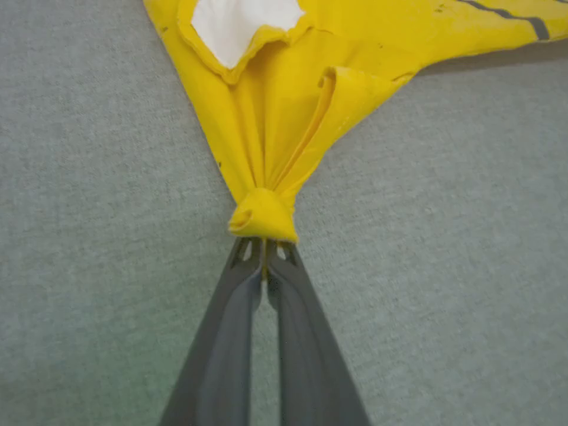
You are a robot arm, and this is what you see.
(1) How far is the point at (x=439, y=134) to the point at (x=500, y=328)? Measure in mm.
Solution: about 99 mm
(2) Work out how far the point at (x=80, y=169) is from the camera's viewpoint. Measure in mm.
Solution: about 119 mm
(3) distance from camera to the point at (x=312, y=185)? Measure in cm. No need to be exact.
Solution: about 14 cm
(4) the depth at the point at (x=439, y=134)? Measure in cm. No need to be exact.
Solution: about 16 cm
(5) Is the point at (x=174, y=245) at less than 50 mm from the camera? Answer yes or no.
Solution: no
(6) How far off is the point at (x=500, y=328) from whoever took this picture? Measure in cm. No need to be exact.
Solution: about 14 cm
